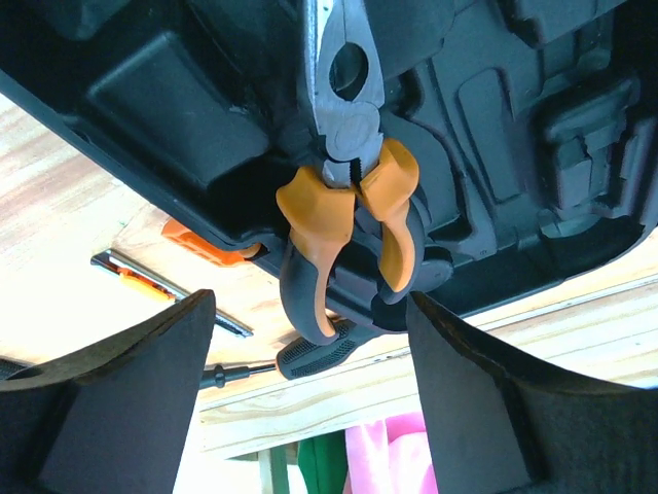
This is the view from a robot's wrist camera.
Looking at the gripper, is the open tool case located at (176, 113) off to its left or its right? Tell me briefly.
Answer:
Easy: left.
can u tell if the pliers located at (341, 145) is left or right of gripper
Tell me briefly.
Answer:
It's right for the pliers located at (341, 145).
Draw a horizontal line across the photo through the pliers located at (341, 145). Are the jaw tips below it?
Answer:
Yes.
